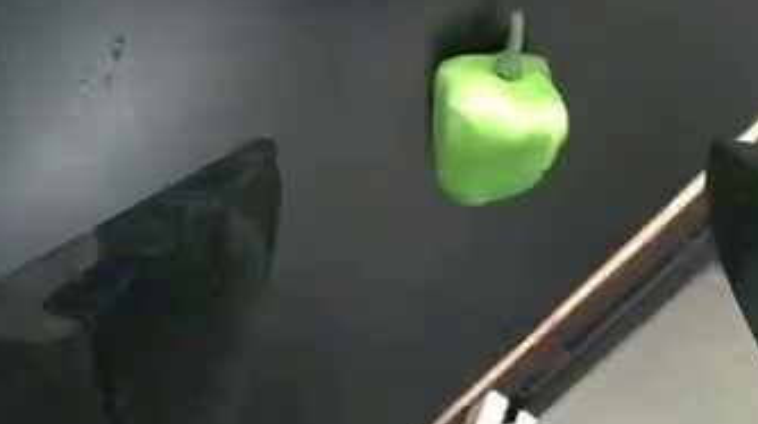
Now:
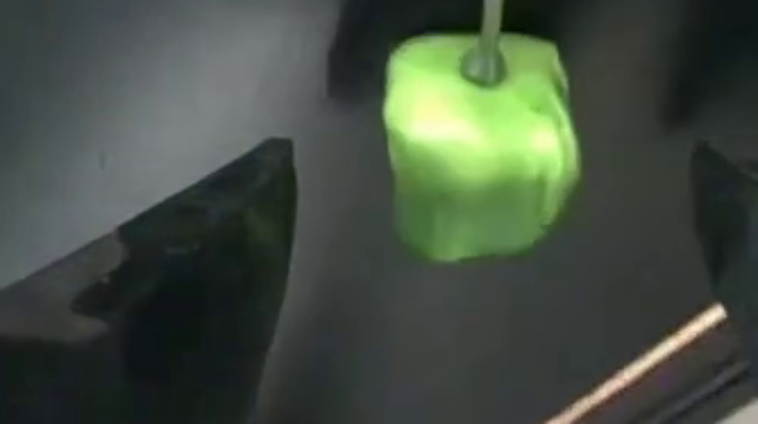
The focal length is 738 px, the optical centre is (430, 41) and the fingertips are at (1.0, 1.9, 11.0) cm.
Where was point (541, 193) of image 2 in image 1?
[545, 149]
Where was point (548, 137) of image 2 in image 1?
[551, 110]
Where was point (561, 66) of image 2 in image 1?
[554, 63]
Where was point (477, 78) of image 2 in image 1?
[506, 75]
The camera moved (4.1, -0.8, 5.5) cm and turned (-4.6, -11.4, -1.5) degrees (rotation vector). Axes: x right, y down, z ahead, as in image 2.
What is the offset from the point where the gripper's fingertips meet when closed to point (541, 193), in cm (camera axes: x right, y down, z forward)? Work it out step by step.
In image 1: (545, 149)
Lens distortion: small
With the camera's turn undone = (545, 149) rotated by (4.6, 11.4, 1.5) degrees = (698, 98)
Disparity in x = 698 - 541 = 157 px
Pixels from centre = 698 - 430 = 268 px
Depth = (focal length × move right - pixels from centre × move ahead) / disparity = (738 × 4.1 - 268 × 5.5) / 157 = (3025.8 - 1474) / 157 = 1551.8 / 157 = 9.9 cm
Right of the camera = (x - centre x) × depth / focal length = (541 - 430) × 9.9 / 738 = 1.5 cm
Down from the camera = (y - centre y) × depth / focal length = (193 - 41) × 9.9 / 738 = 2.0 cm
From the fingertips = (right, down, depth) - fingertips = (1.5, 2.0, 9.9) - (1.0, 1.9, 11.0) = (0.5, 0.1, -1.1) cm
If I closed now, would that point be between the fingertips? yes
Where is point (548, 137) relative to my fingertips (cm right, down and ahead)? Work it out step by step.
In image 1: (551, 110)
Lens distortion: small
With the camera's turn undone = (551, 110) rotated by (4.6, 11.4, 1.5) degrees = (707, 58)
Disparity in x = 707 - 548 = 159 px
Pixels from centre = 707 - 430 = 277 px
Depth = (focal length × move right - pixels from centre × move ahead) / disparity = (738 × 4.1 - 277 × 5.5) / 159 = (3025.8 - 1523.5) / 159 = 1502.3 / 159 = 9.4 cm
Right of the camera = (x - centre x) × depth / focal length = (548 - 430) × 9.4 / 738 = 1.5 cm
Down from the camera = (y - centre y) × depth / focal length = (137 - 41) × 9.4 / 738 = 1.2 cm
From the fingertips = (right, down, depth) - fingertips = (1.5, 1.2, 9.4) - (1.0, 1.9, 11.0) = (0.5, -0.7, -1.6) cm
If I closed now, would that point be between the fingertips? maybe
